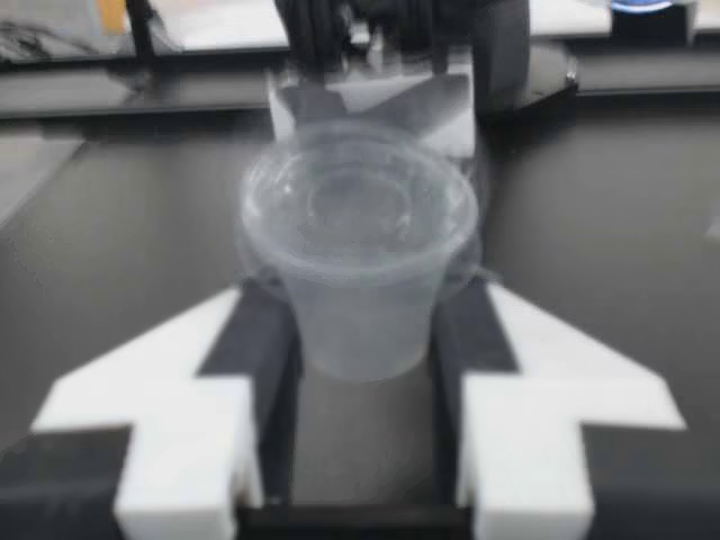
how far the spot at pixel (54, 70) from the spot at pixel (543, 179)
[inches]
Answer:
~17.9 inches
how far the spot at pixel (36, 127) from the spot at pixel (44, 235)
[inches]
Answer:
~6.5 inches
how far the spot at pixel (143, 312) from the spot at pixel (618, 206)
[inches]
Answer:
~9.7 inches
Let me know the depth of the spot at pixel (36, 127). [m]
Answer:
The depth is 0.525 meters.
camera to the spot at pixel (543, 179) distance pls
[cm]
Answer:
I'd estimate 40.8 centimeters.
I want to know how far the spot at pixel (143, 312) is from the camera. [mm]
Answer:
I'd say 335 millimeters.
